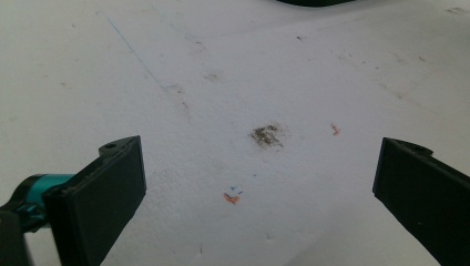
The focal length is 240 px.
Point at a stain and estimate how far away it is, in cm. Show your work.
Position in the image: (265, 135)
Opposite edges: (252, 137), (278, 135)
Size in pixels = √((278 - 252)² + (137 - 135)²) = 26 px
Real size ≈ 1.9 cm
Distance = focal length · real size / size in pixels = 240 · 1.9 / 26 = 17.5 cm
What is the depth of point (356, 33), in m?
0.304
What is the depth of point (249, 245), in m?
0.119
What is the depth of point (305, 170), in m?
0.154
